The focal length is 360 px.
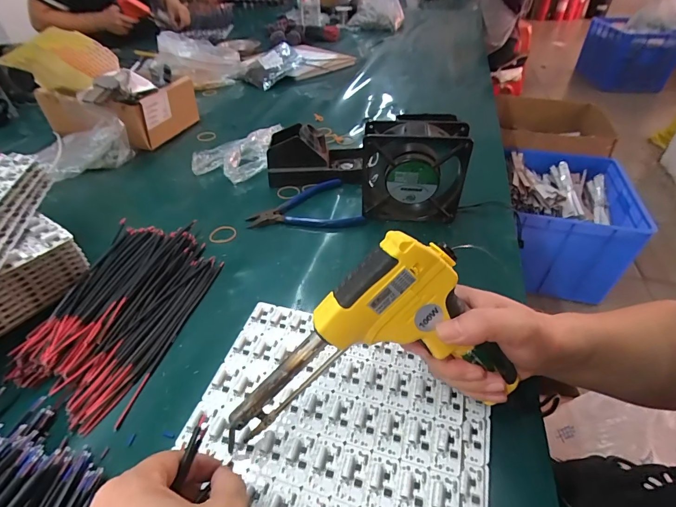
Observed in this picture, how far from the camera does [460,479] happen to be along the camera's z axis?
0.774 ft

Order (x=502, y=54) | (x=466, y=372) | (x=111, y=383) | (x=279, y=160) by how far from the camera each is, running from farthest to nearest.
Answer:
(x=502, y=54) → (x=279, y=160) → (x=111, y=383) → (x=466, y=372)

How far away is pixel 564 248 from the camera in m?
1.278

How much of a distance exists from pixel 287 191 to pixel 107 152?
0.326 m

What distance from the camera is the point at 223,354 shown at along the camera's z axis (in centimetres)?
33.1

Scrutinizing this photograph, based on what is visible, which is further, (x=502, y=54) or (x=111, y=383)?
(x=502, y=54)

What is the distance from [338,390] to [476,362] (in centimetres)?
10.7

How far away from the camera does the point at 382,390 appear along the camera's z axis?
283mm

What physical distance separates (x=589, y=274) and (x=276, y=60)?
4.261ft

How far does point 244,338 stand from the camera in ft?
1.051

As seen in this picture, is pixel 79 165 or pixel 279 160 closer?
pixel 279 160

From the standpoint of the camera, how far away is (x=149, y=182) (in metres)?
0.587

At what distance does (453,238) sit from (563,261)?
1100mm

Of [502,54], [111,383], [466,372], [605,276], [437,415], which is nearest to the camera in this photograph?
[466,372]

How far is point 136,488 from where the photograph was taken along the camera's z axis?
0.165 metres

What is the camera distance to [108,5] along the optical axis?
134.3 cm

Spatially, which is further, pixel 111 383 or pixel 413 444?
pixel 111 383

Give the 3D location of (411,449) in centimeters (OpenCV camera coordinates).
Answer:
(5.1, 13.6, 25.0)

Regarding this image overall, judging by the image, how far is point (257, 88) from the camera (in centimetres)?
92.2

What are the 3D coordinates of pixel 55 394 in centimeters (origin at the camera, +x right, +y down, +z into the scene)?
(-23.3, 11.6, 29.7)

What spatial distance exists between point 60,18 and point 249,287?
151.8 centimetres

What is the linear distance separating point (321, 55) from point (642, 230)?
1154 mm

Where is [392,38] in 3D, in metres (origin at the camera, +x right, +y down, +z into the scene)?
(0.201, -0.790, 1.326)
